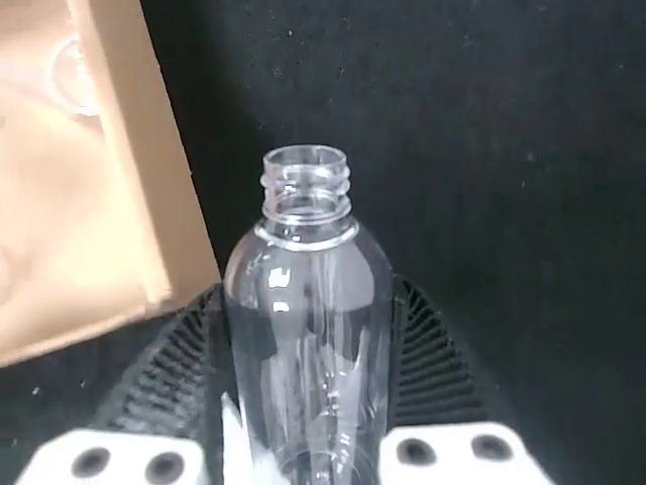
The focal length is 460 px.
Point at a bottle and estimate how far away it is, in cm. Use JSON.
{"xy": [308, 278], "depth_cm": 10.9}
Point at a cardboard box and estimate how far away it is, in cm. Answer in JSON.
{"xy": [106, 247], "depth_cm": 18.7}
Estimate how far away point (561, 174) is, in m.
0.166
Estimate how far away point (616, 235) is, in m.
0.162
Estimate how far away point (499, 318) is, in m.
0.165
